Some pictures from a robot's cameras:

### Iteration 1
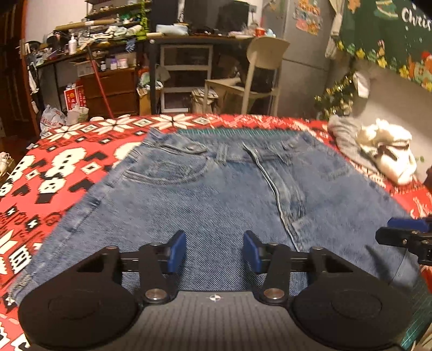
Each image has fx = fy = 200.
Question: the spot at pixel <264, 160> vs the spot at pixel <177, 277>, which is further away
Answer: the spot at pixel <264, 160>

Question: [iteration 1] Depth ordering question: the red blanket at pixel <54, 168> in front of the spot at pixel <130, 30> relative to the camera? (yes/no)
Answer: yes


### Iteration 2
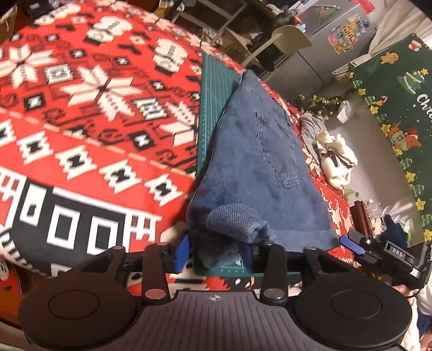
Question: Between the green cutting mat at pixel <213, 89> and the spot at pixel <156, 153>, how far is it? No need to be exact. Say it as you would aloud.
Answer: twenty centimetres

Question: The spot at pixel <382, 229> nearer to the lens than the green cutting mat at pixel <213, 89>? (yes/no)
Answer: no

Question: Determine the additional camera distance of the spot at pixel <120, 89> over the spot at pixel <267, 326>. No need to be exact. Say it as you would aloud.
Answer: fifteen centimetres

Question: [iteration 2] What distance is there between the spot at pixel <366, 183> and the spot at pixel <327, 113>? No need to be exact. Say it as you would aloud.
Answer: sixty-nine centimetres

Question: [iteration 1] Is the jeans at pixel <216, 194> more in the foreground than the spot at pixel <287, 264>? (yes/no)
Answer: no

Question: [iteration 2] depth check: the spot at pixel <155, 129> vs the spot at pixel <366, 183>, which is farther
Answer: the spot at pixel <366, 183>

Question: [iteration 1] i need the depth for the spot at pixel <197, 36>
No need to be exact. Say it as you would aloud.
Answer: one hundred sixteen centimetres

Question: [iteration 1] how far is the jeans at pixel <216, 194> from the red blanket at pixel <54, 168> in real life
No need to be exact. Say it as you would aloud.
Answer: twenty-eight centimetres

